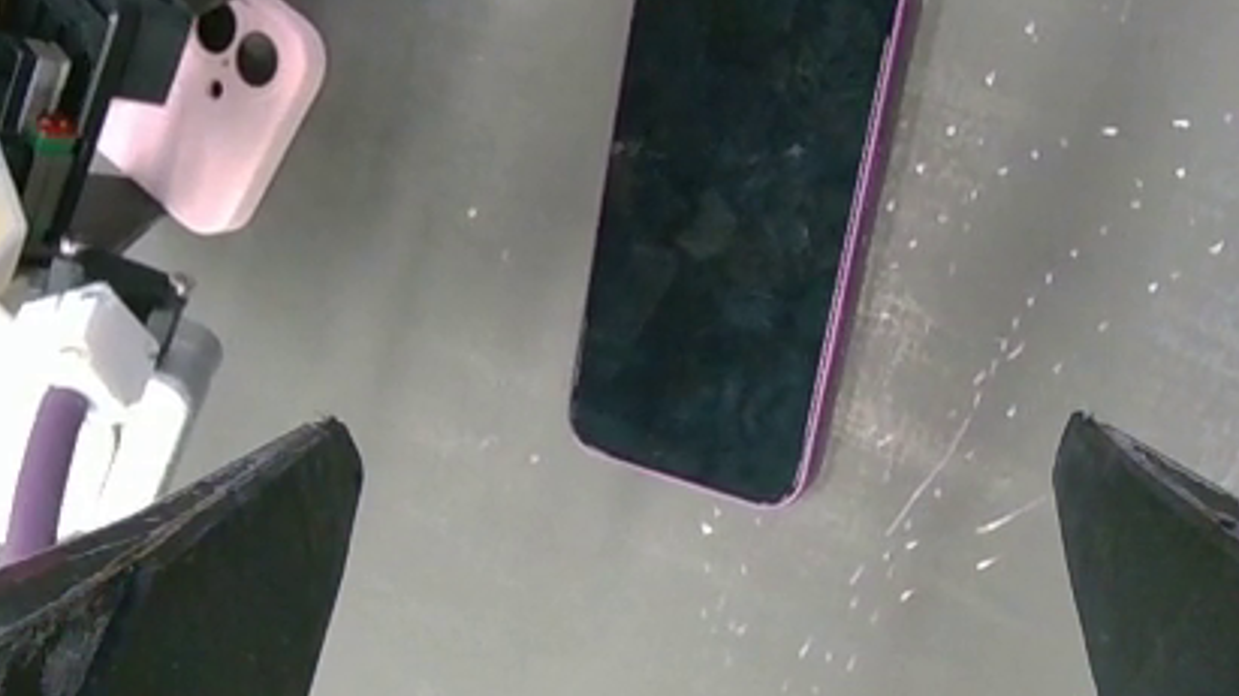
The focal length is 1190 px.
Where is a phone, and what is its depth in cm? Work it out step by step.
Location: (740, 206)
Endpoints: (603, 187), (864, 230)
Size in pixels = sqrt((864 - 603)^2 + (230 - 187)^2) = 265 px
True size: about 7.1 cm
Distance = focal length * true size / size in pixels = 1190 * 7.1 / 265 = 31.9 cm
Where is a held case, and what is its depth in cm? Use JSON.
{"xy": [221, 109], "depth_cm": 35.6}
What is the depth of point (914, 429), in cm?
30.2
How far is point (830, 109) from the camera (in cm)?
29.0
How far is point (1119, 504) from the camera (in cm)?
12.8
